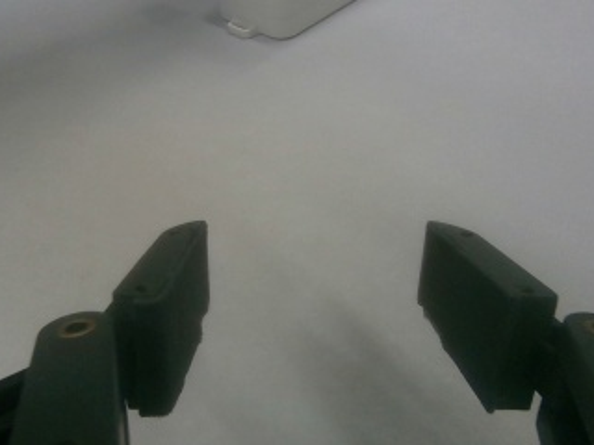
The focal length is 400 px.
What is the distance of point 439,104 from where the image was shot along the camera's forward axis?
0.20 metres

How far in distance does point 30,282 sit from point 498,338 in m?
0.16

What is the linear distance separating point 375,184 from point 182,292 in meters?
0.12

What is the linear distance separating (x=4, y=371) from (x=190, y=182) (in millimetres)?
98

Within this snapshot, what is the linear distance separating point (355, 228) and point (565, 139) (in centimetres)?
10.6

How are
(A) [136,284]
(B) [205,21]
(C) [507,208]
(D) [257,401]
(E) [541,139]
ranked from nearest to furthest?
(A) [136,284], (D) [257,401], (C) [507,208], (E) [541,139], (B) [205,21]

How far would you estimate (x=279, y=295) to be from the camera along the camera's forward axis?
14.4 centimetres

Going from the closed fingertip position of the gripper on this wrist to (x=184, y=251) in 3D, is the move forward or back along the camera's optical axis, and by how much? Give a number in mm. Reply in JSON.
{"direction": "back", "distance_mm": 31}

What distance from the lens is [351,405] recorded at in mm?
121

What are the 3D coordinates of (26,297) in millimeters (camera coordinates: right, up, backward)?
(-103, -29, -148)

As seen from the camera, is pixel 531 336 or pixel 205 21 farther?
pixel 205 21

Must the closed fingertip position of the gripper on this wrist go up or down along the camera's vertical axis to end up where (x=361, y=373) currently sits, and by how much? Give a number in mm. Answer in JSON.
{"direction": "down", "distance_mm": 41}

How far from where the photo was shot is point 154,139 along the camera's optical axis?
200 millimetres

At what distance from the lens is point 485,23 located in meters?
0.24

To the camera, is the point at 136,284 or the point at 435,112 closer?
the point at 136,284

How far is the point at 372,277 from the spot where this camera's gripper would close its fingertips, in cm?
4.3

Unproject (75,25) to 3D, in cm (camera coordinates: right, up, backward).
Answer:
(-16.0, 14.3, -28.2)

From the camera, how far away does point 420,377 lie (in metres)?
0.12

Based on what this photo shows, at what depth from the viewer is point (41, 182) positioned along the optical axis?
18.6cm

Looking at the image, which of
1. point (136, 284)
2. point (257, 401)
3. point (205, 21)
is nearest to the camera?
point (136, 284)

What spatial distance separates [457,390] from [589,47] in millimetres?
207

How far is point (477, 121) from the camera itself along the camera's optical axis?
193 millimetres

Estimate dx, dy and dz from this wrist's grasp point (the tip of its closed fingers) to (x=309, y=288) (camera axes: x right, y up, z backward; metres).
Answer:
(0.000, -0.017, -0.033)

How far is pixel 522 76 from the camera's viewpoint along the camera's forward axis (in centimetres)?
21.1

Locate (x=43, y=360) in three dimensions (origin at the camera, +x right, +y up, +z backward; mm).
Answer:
(-36, -20, -56)

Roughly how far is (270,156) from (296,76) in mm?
64

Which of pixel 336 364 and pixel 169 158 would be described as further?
pixel 169 158
